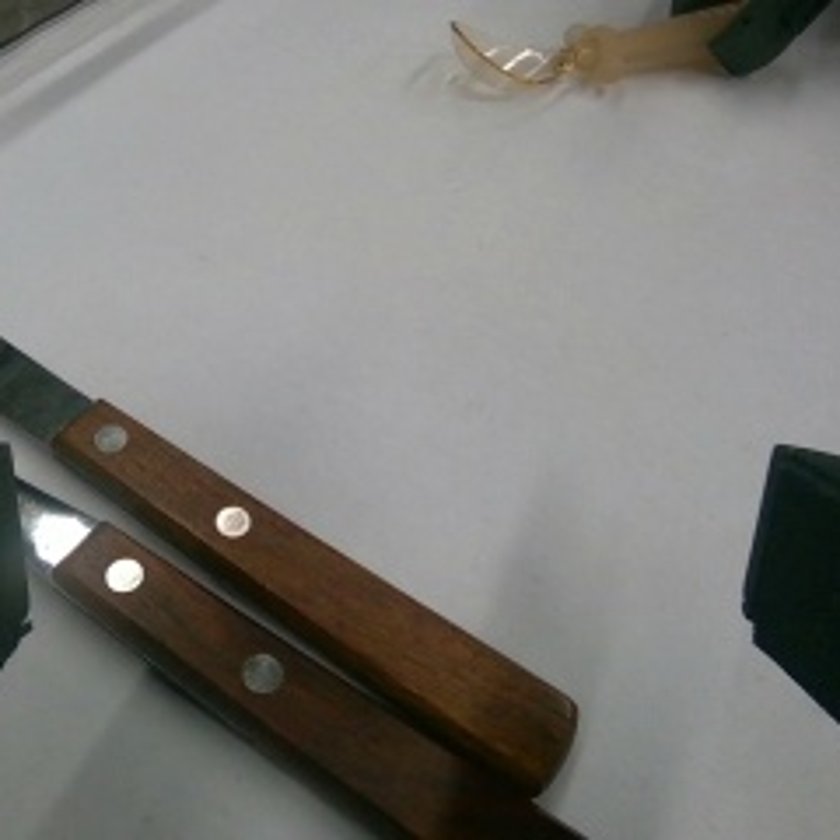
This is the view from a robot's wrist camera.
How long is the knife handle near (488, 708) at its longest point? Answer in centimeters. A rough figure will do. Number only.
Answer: 10
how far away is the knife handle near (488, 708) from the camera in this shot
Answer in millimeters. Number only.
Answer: 111
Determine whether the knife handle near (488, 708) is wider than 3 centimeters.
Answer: no
